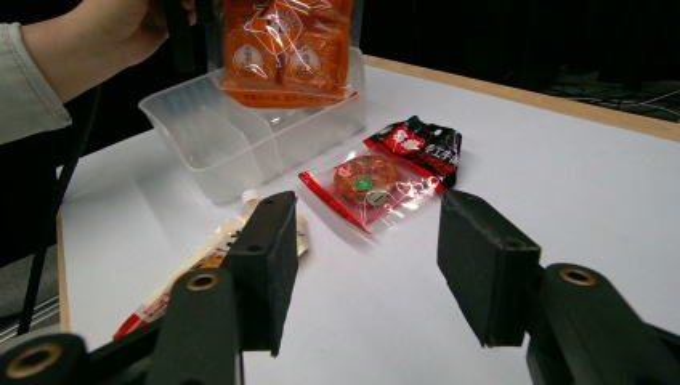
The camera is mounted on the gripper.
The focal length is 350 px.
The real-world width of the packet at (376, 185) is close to 0.146 metres.
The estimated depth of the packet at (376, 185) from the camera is 0.312 metres.
